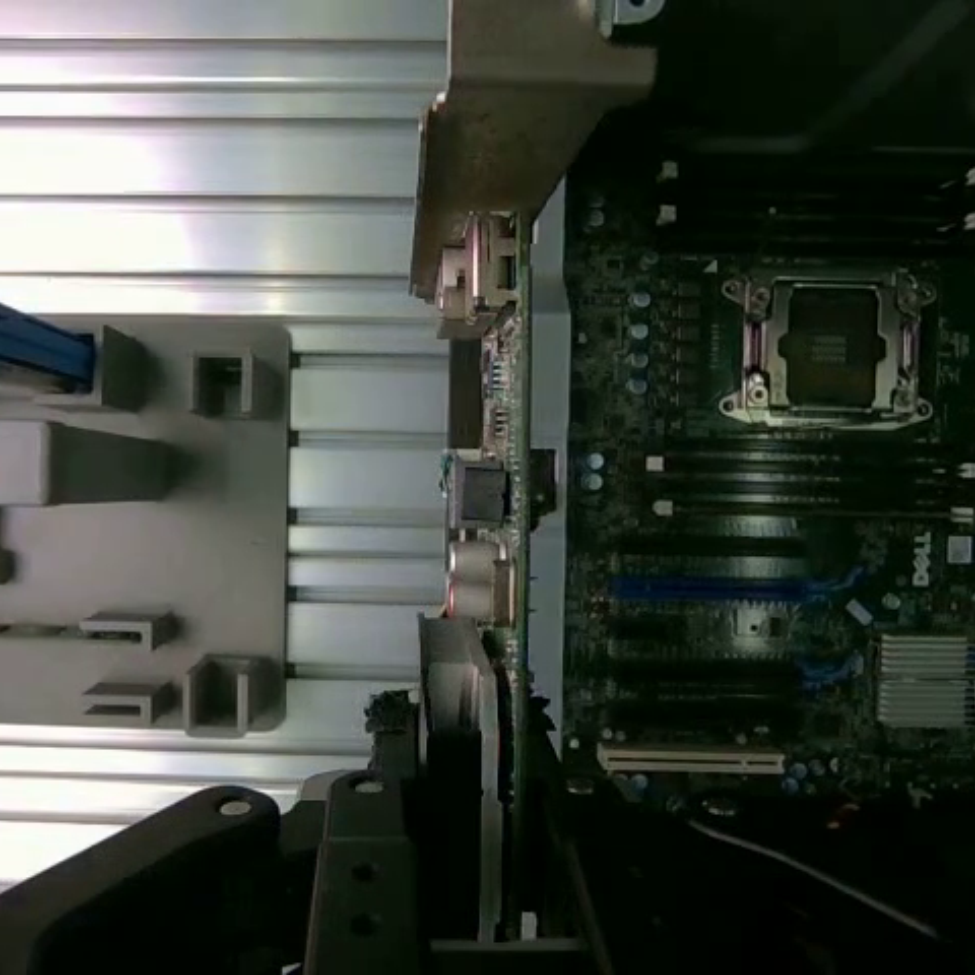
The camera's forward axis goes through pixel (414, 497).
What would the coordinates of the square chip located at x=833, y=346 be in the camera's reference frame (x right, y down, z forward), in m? (0.200, -0.072, 0.379)
